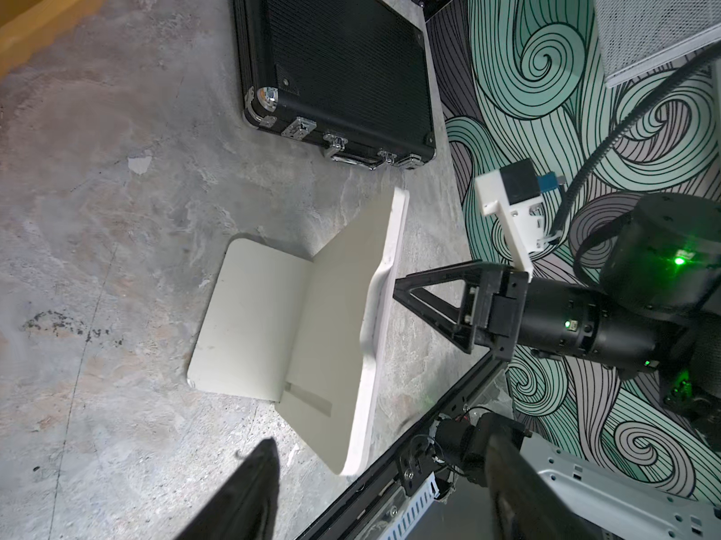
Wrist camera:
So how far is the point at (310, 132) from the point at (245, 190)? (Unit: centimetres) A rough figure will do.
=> 10 centimetres
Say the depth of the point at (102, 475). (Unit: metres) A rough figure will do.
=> 0.25 metres
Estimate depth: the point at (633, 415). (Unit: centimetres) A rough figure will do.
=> 56 centimetres
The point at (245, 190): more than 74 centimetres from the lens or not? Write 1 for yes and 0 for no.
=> 0
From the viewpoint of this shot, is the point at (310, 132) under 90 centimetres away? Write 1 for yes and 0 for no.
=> 1
